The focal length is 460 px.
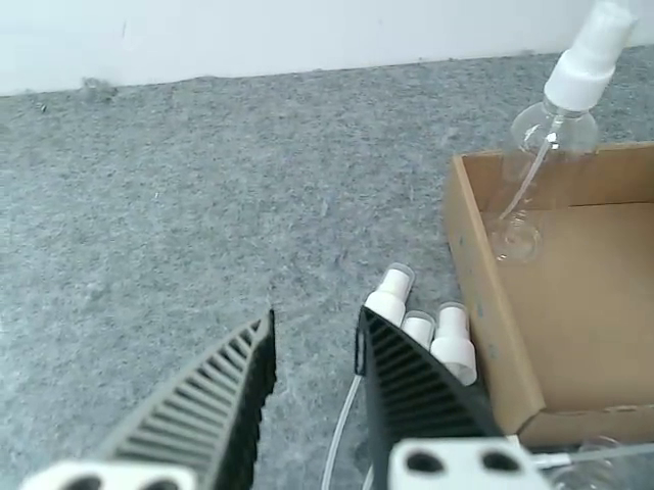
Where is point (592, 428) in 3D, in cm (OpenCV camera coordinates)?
(13.0, 8.8, 22.6)

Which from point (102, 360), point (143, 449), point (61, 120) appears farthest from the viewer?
point (61, 120)

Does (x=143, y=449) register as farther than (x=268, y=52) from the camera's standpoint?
No

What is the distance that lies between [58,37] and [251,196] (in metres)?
0.295

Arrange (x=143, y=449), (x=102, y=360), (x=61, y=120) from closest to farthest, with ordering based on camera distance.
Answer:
(x=143, y=449) → (x=102, y=360) → (x=61, y=120)

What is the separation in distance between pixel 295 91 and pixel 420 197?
0.181m

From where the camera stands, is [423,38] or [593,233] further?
[423,38]

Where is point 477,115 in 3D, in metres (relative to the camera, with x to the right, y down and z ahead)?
(0.141, -0.123, 0.428)

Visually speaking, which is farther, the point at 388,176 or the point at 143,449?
the point at 388,176

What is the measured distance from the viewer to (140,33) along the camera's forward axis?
1.571ft

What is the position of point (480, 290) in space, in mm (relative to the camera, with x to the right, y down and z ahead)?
(92, 25, 274)

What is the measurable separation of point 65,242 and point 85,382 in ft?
0.408

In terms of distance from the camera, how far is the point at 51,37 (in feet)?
1.562

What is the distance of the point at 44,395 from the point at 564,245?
36.3cm

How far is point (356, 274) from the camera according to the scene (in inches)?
13.00

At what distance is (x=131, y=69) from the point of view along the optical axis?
508 mm

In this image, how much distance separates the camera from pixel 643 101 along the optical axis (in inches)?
16.76

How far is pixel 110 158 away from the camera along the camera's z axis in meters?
0.416

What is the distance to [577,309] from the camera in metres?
0.307

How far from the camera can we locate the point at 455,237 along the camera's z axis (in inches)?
12.73

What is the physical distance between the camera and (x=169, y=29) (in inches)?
18.77

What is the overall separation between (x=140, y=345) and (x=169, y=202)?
12.7 centimetres

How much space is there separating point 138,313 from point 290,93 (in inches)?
10.33
